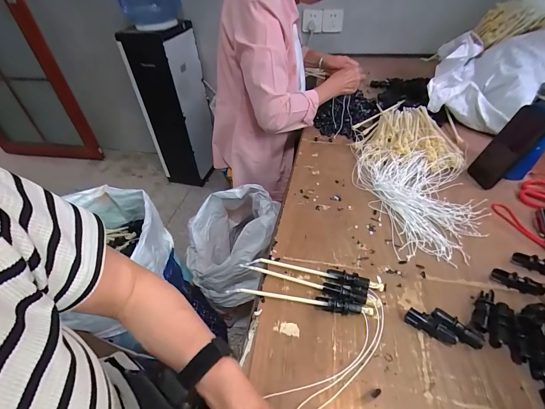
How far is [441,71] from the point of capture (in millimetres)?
784

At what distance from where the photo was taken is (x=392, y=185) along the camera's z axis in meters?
0.619

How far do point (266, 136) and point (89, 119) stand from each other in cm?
134.1

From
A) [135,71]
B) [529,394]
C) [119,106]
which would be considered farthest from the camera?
[119,106]

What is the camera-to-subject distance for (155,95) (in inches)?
49.35

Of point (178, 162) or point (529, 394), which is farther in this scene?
point (178, 162)

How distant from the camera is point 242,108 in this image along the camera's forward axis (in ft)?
2.585

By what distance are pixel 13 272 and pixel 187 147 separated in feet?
4.265

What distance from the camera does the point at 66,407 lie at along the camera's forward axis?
0.619 ft

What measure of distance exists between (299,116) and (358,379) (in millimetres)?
596

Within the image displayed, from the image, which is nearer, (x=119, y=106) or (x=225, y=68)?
(x=225, y=68)

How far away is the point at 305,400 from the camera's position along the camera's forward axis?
35.2 cm

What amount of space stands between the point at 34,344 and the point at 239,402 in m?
0.165

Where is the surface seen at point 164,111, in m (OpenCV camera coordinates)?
(-0.491, -0.423, 1.296)

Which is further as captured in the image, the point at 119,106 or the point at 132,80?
the point at 119,106

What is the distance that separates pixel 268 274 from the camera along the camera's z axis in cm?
47.1

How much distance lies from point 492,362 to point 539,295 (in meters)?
0.146

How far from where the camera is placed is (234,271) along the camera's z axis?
778 millimetres

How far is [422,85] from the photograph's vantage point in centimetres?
93.0

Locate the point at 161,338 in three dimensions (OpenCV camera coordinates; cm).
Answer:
(-11.8, 14.2, 30.3)

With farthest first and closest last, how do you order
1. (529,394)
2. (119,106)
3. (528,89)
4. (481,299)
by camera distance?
1. (119,106)
2. (528,89)
3. (481,299)
4. (529,394)

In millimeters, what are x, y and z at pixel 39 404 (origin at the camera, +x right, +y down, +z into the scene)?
(-142, 122, 174)

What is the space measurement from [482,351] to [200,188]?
1.438m
